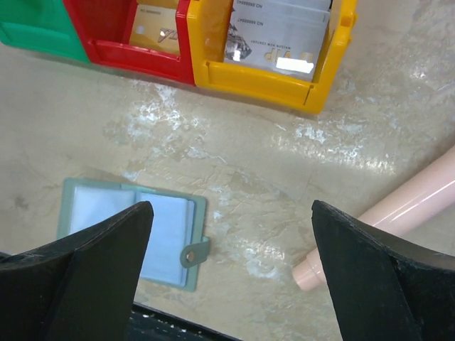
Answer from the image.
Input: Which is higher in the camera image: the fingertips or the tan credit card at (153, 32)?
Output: the tan credit card at (153, 32)
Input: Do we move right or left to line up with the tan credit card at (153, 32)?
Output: left
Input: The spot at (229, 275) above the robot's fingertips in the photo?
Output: no
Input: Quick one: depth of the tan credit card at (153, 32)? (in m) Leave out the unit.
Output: 0.303
